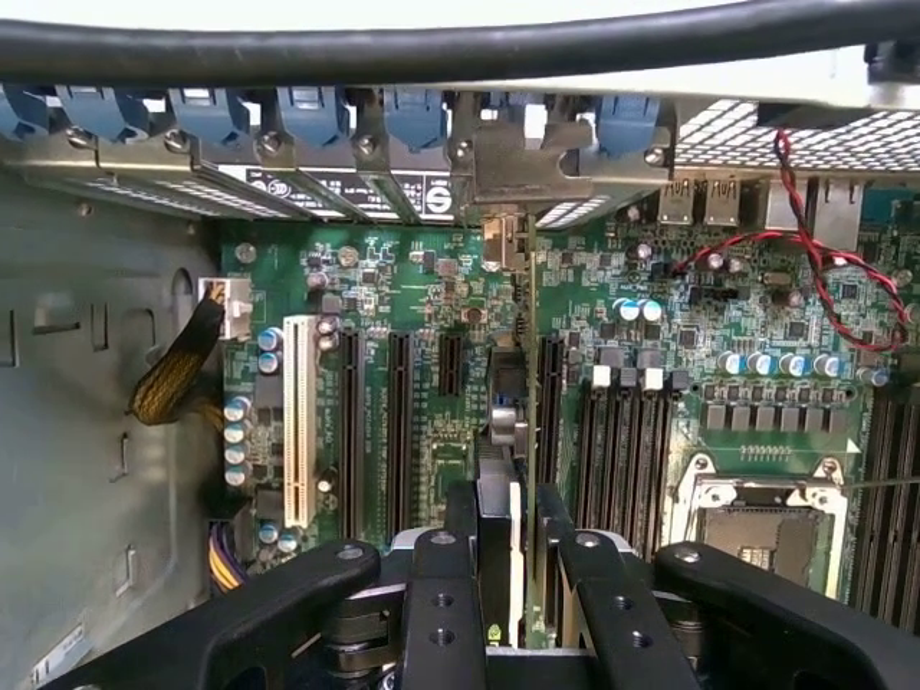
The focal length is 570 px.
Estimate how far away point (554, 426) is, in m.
0.233
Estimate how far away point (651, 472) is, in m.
0.238
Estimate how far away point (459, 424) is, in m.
0.239
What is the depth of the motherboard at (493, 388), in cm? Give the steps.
Physical size ≈ 27.5 cm
Edge pixels: (224, 377), (871, 405)
Size in pixels = √((871 − 224)² + (405 − 377)²) = 648 px
Depth = focal length × physical size ÷ size in pixels = 570 × 27.5 ÷ 648 = 24.2 cm
